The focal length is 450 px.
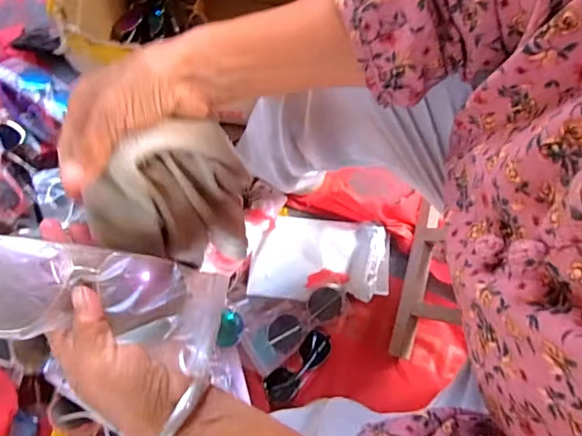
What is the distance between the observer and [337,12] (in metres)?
0.30

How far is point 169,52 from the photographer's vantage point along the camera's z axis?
27.5 cm

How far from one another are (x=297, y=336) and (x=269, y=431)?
1.511 feet

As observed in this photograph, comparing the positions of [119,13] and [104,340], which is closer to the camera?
[104,340]

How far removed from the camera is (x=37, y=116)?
2.387ft

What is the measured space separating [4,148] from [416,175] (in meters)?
0.69

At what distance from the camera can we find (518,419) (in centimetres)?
25.3

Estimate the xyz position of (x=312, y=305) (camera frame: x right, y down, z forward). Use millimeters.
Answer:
(34, 140, 751)

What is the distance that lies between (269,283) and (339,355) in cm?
16.3

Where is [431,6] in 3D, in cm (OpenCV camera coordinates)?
(9.3, -14.1, 29.8)

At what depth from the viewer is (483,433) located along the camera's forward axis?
0.32 m

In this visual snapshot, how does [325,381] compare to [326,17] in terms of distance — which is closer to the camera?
[326,17]

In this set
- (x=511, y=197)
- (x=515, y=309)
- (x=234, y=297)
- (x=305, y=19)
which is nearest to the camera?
(x=515, y=309)

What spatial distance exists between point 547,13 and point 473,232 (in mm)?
141

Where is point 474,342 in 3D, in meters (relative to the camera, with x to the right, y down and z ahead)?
(0.109, 0.074, 0.284)

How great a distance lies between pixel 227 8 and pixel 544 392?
0.85m

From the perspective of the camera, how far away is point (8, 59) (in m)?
0.78

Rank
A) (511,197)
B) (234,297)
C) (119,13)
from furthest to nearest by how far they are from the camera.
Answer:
1. (119,13)
2. (234,297)
3. (511,197)

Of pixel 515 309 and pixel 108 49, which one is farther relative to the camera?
pixel 108 49

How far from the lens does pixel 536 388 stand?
0.23 m

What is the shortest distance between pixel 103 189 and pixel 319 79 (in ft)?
0.56

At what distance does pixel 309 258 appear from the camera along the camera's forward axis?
75.4 cm

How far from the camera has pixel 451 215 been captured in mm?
334
